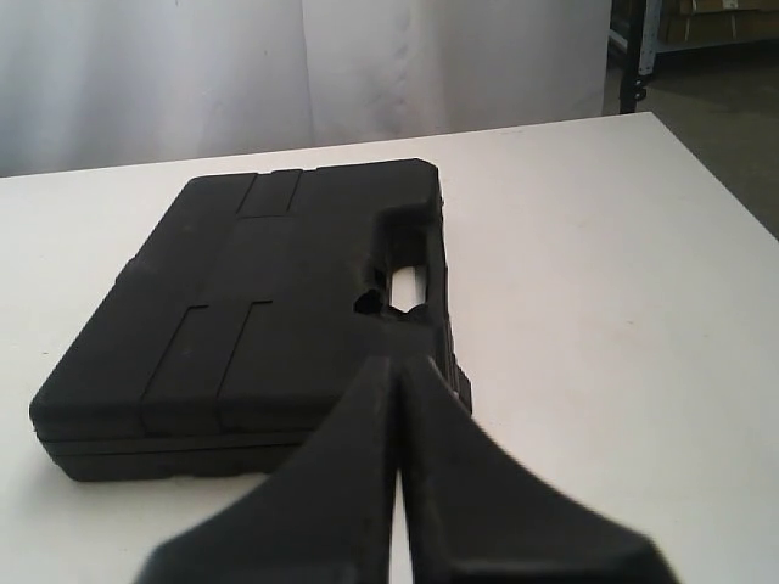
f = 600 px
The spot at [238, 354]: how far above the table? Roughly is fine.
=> About 6 cm
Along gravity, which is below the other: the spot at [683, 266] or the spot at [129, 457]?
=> The spot at [683, 266]
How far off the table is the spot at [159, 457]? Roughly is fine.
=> About 2 cm
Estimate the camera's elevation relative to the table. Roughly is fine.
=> About 27 cm
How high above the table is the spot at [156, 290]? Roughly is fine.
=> About 5 cm
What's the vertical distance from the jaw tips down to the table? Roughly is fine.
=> About 17 cm
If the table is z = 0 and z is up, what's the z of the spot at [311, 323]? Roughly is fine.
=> About 6 cm
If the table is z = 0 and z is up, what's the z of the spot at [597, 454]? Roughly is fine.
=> About 0 cm
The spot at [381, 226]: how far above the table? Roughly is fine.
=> About 5 cm
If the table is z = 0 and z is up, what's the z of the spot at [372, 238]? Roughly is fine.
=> About 5 cm
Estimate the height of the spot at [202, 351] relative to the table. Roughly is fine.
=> About 6 cm
